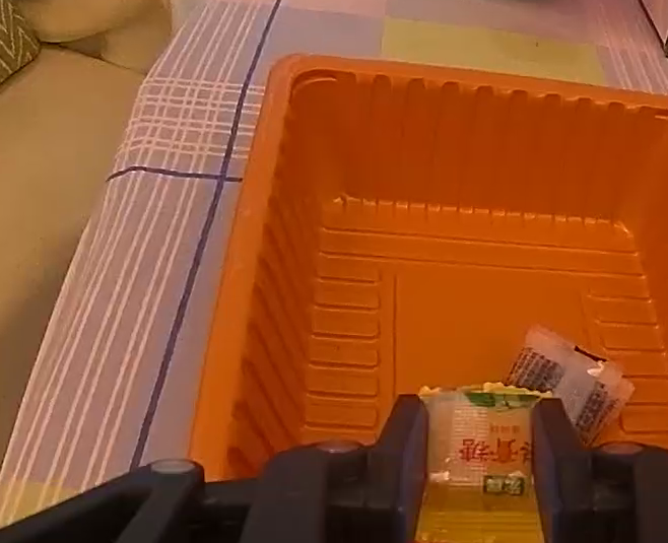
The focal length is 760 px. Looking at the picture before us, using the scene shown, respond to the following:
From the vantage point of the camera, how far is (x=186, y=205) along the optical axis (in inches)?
14.70

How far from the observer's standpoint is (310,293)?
0.328 meters

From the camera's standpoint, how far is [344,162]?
36.7cm

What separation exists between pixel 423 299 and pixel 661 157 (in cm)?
14.0

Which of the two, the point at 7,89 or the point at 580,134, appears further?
the point at 7,89

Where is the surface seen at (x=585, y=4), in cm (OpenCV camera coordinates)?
(18.9, -20.7, 53.6)

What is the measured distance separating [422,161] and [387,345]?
9.7cm

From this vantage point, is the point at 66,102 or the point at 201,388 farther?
the point at 66,102

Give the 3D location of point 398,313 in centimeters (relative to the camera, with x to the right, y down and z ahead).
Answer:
(2.8, 1.8, 33.4)

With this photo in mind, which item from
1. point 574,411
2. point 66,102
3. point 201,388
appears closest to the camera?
point 201,388

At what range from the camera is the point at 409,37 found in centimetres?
48.7

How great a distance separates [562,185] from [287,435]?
0.191 m

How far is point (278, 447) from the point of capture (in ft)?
0.842

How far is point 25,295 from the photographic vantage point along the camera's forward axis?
30.59 inches

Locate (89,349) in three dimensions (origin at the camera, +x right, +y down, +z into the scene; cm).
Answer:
(-10.6, 3.4, 31.4)

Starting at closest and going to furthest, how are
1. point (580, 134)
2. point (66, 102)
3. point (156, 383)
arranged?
point (156, 383)
point (580, 134)
point (66, 102)

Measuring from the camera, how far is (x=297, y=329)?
302 millimetres

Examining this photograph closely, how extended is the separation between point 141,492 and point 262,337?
162 millimetres

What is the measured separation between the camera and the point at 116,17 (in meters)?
1.009

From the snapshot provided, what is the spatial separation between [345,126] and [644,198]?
154mm

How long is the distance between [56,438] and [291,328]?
0.349 ft

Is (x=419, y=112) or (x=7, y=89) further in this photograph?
(x=7, y=89)

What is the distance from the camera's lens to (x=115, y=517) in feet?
0.297
